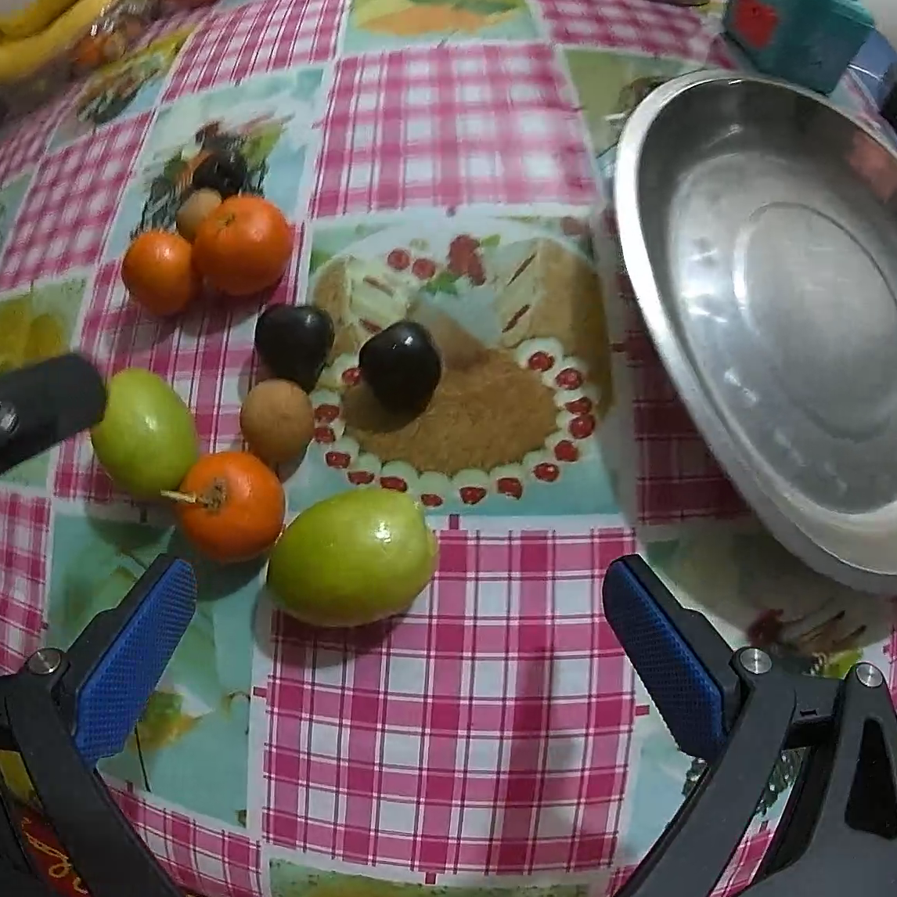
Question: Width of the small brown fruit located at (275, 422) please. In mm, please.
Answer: roughly 27 mm

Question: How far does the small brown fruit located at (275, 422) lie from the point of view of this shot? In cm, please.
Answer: I'd say 14.9 cm.

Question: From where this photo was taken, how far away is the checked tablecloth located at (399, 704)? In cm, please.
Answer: Somewhere near 13.6 cm.

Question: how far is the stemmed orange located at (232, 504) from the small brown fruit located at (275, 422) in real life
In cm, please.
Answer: It's about 2.9 cm.

